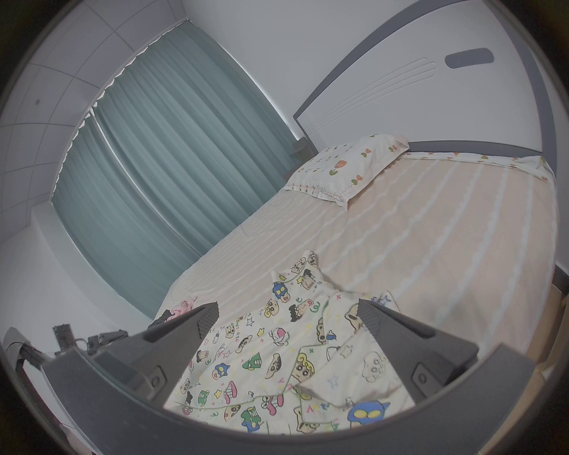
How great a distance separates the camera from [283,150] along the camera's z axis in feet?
5.096

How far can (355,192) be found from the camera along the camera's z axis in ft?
1.552

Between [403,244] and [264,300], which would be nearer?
[403,244]

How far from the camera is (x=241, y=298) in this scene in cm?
46.6

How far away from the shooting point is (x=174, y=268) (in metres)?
1.616

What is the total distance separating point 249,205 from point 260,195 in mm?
159

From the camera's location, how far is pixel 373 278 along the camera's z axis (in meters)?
0.253

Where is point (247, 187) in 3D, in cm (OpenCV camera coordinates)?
(-39.4, -42.5, 156.2)

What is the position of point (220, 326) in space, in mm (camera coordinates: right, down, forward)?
(-202, 308, 410)

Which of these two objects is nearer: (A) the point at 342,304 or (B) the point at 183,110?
(A) the point at 342,304

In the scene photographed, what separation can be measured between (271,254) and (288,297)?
247 mm

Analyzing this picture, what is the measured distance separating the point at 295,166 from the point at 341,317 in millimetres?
1652

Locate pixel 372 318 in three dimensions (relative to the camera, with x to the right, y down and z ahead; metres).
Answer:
(0.052, 0.054, 0.075)

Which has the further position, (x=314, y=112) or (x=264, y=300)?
(x=314, y=112)

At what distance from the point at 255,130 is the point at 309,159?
635mm

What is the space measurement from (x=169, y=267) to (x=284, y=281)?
1.903 m

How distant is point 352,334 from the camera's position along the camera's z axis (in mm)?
194

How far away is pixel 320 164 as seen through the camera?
0.790 m

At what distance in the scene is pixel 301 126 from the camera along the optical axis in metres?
1.154

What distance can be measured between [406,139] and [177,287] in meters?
1.826

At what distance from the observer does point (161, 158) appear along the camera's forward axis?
1228 millimetres

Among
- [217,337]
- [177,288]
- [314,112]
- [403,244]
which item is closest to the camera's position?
[403,244]

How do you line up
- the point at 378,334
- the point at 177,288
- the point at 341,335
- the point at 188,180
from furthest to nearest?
the point at 188,180, the point at 177,288, the point at 341,335, the point at 378,334
